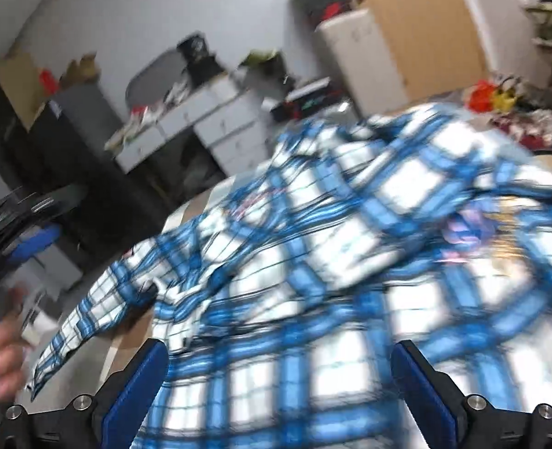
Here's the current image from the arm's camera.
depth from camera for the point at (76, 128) Approximately 1.45 metres
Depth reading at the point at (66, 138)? Approximately 1.49 metres
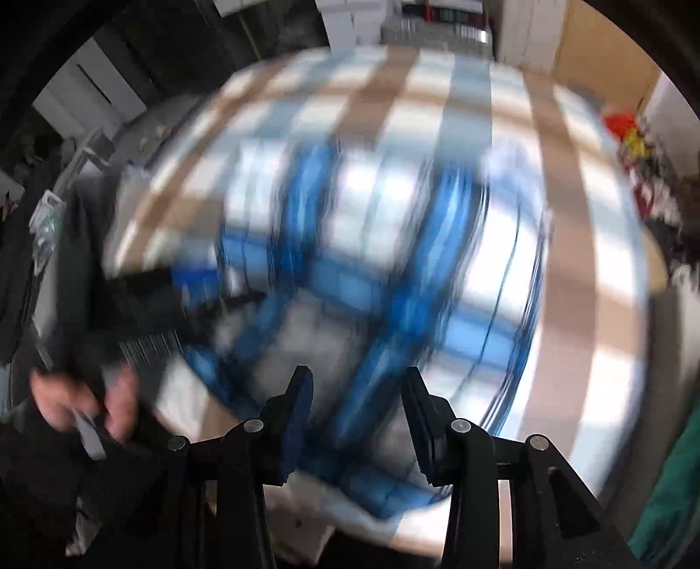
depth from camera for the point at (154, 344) Approximately 0.13 metres
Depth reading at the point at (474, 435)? Approximately 0.07 metres
